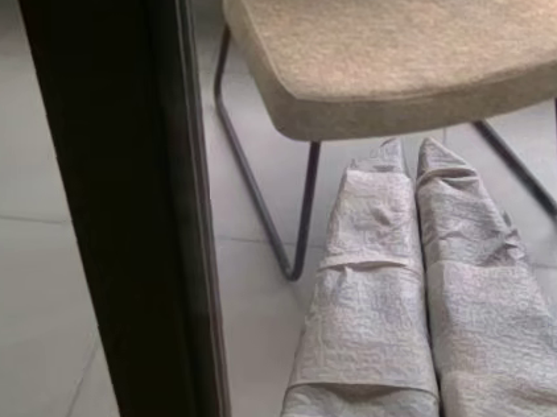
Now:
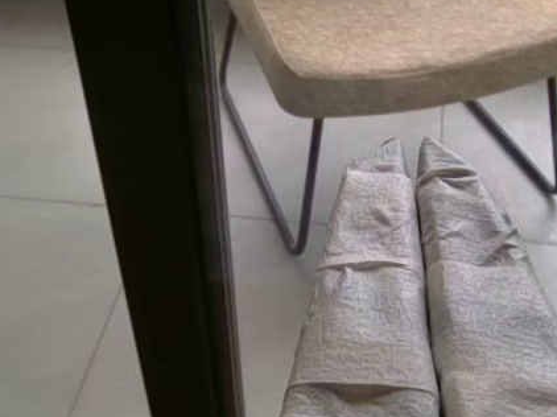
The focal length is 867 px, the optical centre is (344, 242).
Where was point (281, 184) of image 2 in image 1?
[277, 204]
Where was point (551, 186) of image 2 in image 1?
out of view
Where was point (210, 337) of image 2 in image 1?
[197, 393]
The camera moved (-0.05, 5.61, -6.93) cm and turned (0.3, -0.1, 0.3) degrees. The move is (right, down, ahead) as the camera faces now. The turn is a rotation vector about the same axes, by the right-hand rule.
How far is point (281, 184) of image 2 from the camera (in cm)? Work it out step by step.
In image 1: (277, 204)
Lens distortion: small
With the camera's turn undone = (277, 204) rotated by (-0.3, 0.1, -0.3) degrees = (278, 209)
Disparity in y = 209 - 184 = 25 px
Pixels from centre = 209 - 242 = -33 px
Depth = (focal length × move down - pixels from centre × move ahead) / disparity = (867 × 5.61 - (-33) × (-6.93)) / 25 = (4863.87 - 228.69) / 25 = 4635.18 / 25 = 185.4 cm
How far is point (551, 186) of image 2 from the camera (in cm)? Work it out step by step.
In image 1: out of view, so can't triangulate
Depth by eye ≈ 185.0 cm
